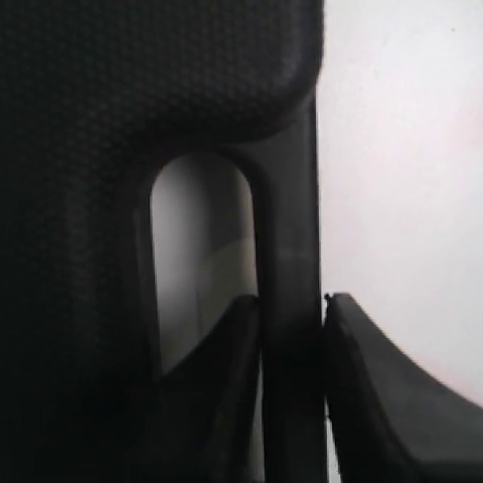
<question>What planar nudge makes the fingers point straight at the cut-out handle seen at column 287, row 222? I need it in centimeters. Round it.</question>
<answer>left by 0, then up by 4</answer>
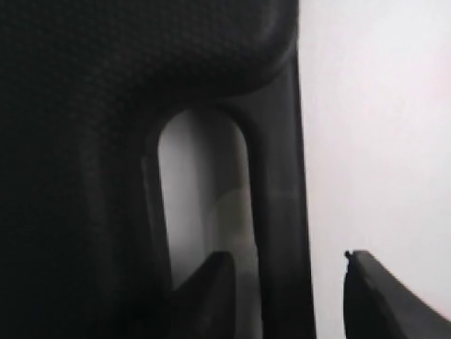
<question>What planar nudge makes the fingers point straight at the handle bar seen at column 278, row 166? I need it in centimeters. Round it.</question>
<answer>left by 0, then up by 4</answer>
